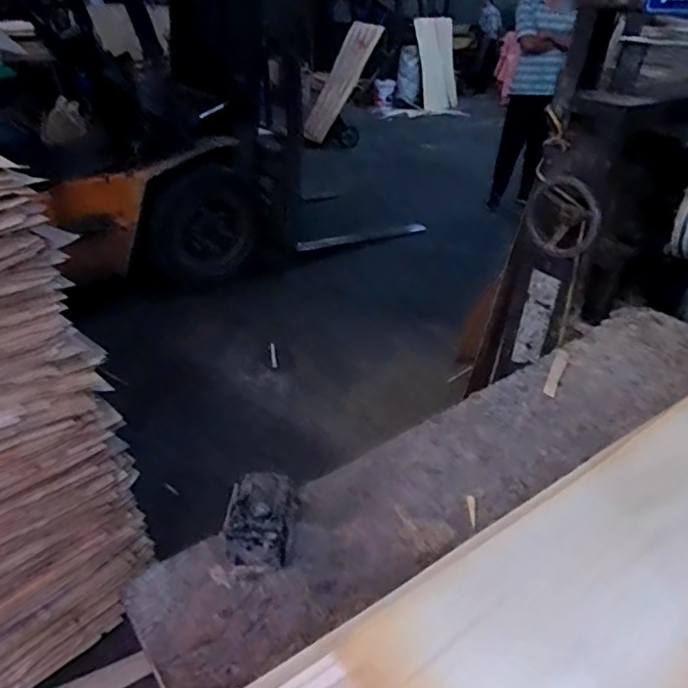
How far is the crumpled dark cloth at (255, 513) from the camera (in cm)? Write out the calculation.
Edge pixels: (260, 471), (260, 565)
Actual size ≈ 12.3 cm
Apparent size = 565 − 471 = 94 px
Focal length ≈ 560 px
Depth = focal length × actual size ÷ apparent size = 560 × 12.3 ÷ 94 = 73.3 cm
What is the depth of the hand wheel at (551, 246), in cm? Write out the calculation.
Edge pixels: (562, 175), (562, 258)
Actual size ≈ 16.8 cm
Apparent size = 258 − 175 = 83 px
Depth = focal length × actual size ÷ apparent size = 560 × 16.8 ÷ 83 = 113.3 cm
